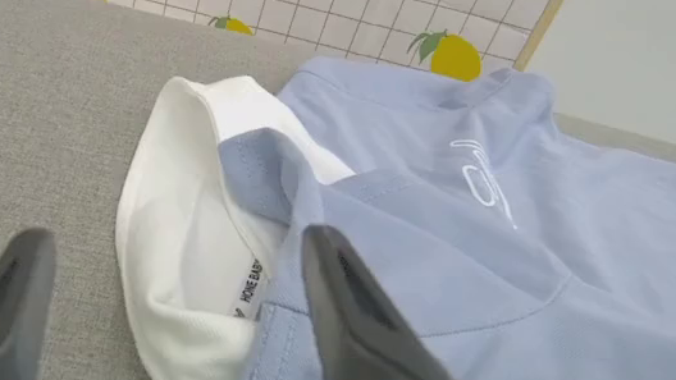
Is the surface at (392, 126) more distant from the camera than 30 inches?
no
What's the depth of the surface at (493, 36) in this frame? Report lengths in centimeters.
That's 105.8 centimeters.
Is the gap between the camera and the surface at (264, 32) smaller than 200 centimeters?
yes
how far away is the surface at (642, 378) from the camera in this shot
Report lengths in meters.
Close to 0.286 meters.
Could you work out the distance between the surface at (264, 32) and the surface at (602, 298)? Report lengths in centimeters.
Around 79.5 centimeters.
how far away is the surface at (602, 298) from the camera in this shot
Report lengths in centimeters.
Estimated at 31.6 centimeters.
